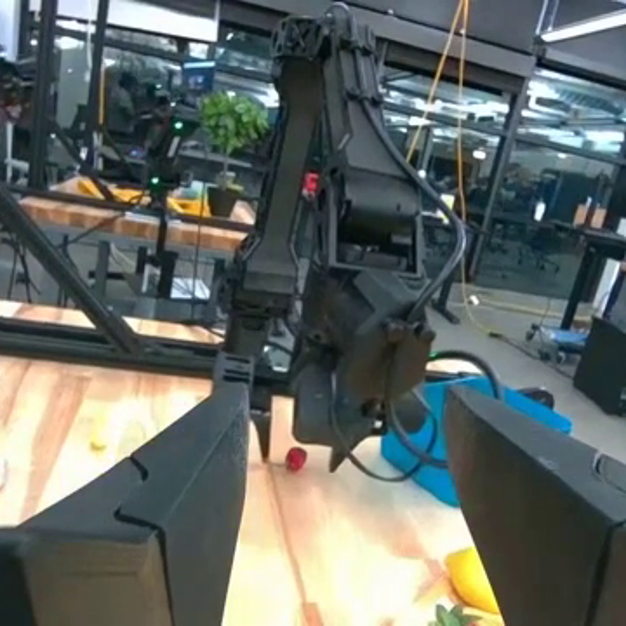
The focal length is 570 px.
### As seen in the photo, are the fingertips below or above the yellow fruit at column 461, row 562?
above

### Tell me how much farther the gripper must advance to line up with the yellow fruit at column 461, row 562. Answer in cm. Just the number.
22.4

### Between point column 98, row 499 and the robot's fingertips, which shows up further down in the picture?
point column 98, row 499

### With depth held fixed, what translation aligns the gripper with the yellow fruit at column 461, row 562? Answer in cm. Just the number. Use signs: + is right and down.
[+10.3, +26.0]

